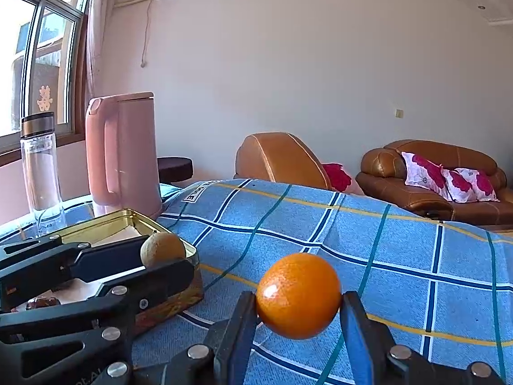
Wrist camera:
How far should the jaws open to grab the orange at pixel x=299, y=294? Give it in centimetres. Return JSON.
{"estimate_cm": 3.4}
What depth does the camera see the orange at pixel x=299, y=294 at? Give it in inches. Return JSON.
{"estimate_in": 4.2}
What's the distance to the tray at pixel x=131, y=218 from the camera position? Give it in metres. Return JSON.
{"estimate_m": 0.349}
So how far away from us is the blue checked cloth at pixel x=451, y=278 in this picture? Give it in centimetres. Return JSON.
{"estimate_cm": 27.7}
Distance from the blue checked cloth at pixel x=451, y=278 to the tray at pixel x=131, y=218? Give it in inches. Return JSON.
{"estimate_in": 16.8}
